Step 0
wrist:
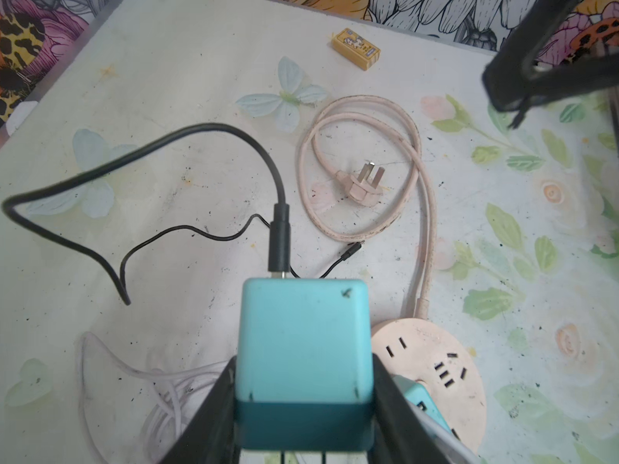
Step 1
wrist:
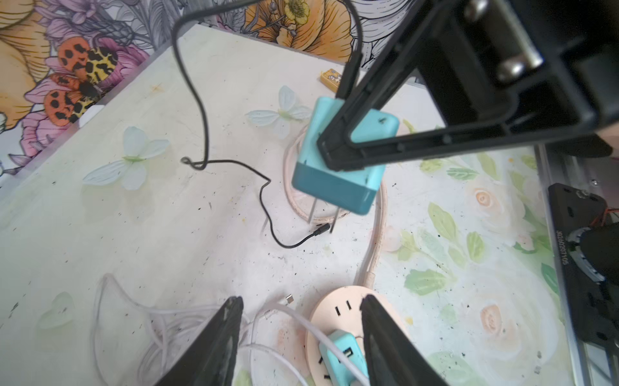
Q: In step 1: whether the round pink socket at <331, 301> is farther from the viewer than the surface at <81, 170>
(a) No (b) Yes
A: a
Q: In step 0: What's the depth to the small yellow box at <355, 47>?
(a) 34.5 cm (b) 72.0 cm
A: a
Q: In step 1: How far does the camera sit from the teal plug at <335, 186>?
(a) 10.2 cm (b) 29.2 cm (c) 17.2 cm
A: a
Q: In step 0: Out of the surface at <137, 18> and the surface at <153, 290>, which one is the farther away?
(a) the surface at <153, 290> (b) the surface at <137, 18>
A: b
